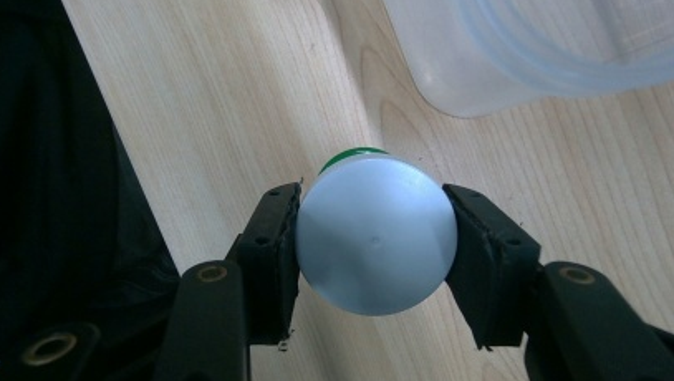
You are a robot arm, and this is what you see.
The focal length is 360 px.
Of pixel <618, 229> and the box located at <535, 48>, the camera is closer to the box located at <535, 48>.
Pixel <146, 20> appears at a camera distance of 18 cm.
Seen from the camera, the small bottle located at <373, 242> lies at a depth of 8 cm.
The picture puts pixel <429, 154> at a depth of 18 cm.
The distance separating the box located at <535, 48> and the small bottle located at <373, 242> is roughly 6 cm.
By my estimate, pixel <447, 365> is 19 cm from the camera.
